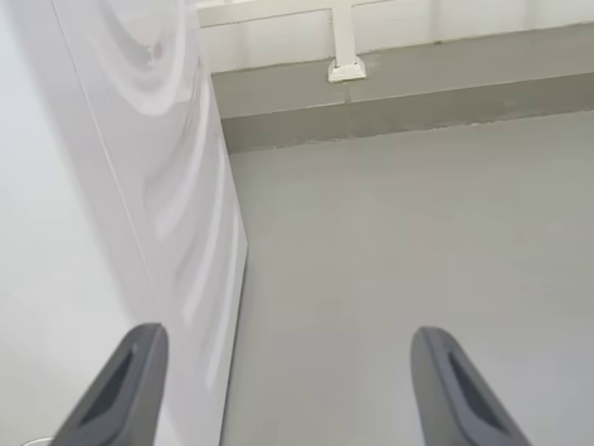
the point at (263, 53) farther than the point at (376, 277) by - 512 millimetres.
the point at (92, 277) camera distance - 398 millimetres.
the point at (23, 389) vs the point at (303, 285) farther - The point at (303, 285).
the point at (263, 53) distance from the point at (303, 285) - 675 millimetres.
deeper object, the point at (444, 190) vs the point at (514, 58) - The point at (514, 58).
